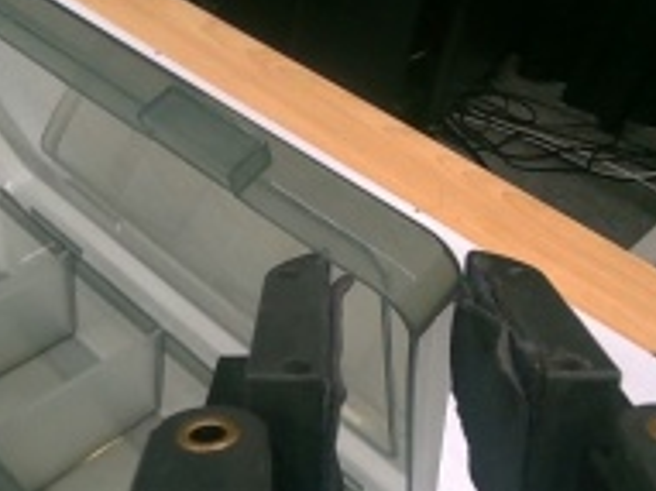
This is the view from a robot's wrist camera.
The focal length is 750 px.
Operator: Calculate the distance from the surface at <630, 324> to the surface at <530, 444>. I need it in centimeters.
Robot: approx 33 centimeters
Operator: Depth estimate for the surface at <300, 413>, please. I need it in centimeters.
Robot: It's roughly 7 centimeters from the lens.
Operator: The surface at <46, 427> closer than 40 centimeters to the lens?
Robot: yes
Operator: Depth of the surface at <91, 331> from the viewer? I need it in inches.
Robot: About 11 inches.
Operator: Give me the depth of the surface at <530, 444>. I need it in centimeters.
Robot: That's 8 centimeters.
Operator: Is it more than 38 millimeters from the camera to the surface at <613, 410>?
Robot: yes
